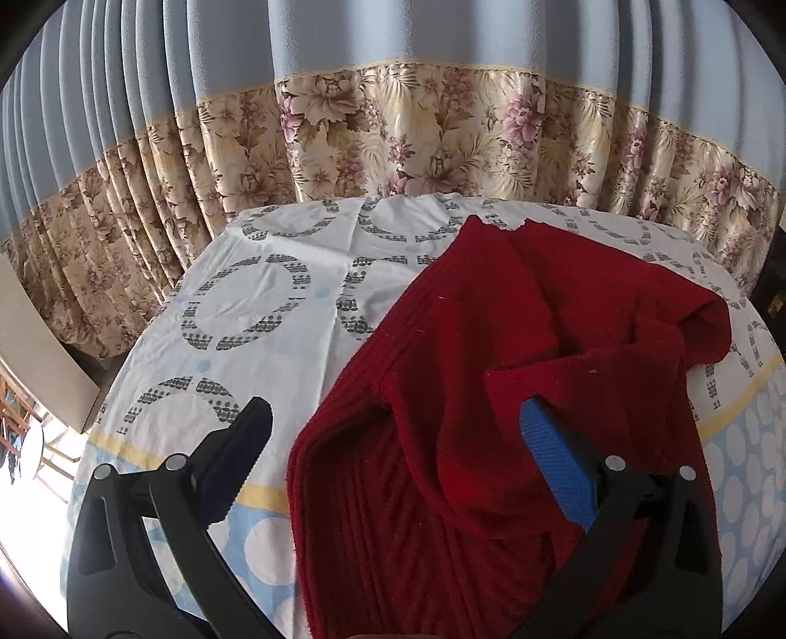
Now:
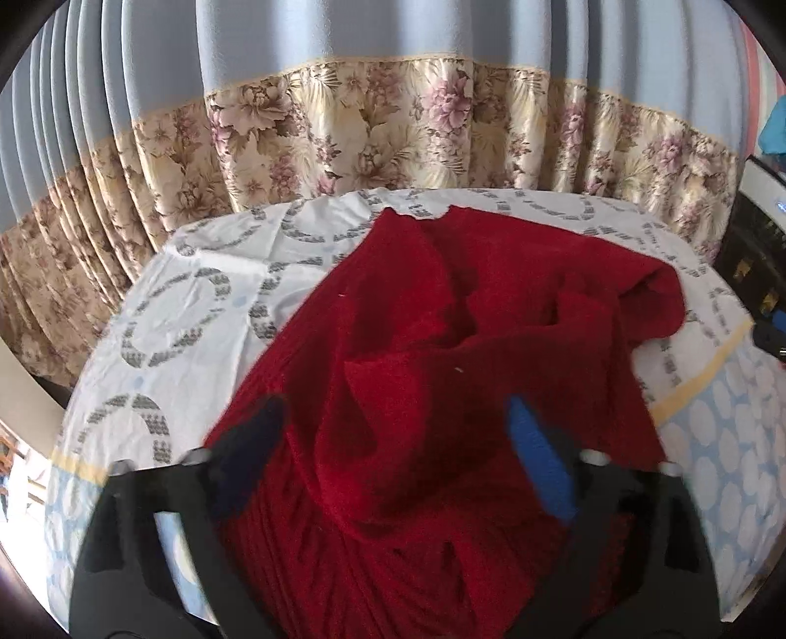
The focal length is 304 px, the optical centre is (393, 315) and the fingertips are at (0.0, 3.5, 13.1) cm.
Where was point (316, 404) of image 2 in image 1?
[431, 405]
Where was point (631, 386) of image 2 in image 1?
[687, 406]
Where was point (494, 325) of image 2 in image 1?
[591, 339]
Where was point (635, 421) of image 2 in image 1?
[687, 436]
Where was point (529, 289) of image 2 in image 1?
[617, 310]
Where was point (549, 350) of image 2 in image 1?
[641, 366]
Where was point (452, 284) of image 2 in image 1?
[543, 298]
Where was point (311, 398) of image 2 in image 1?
[424, 400]
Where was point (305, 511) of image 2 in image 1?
[407, 509]
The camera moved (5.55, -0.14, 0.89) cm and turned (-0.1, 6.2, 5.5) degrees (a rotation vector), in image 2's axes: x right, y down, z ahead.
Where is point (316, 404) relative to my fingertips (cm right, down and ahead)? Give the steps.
In image 1: (431, 405)
Lens distortion: small
Corrected for the turn = (431, 405) rotated by (0.1, -6.2, -5.5) degrees = (406, 401)
Shift in x = 406 - 316 = 90 px
Pixels from centre = 406 - 393 = 13 px
Depth = (focal length * move right - pixels from centre * move ahead) / shift = (304 * 5.55 - 13 * 0.89) / 90 = (1687.2 - 11.57) / 90 = 1675.63 / 90 = 18.6 cm
Right of the camera: about -5.0 cm
Down from the camera: about 5.8 cm
Offset = (right, down, depth) - fingertips = (-5.0, 5.8, 18.6) - (0.0, 3.5, 13.1) = (-5.0, 2.3, 5.5) cm
Between the fingers? no
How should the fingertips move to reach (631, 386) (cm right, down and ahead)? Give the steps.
In image 1: (687, 406)
Lens distortion: too large to triangulate
Depth by eye: about 18.3 cm
Right of the camera: about 19.1 cm
Down from the camera: about 5.7 cm
Offset = (right, down, depth) - fingertips = (19.1, 5.7, 18.3) - (0.0, 3.5, 13.1) = (19.1, 2.2, 5.2) cm
Between the fingers? no
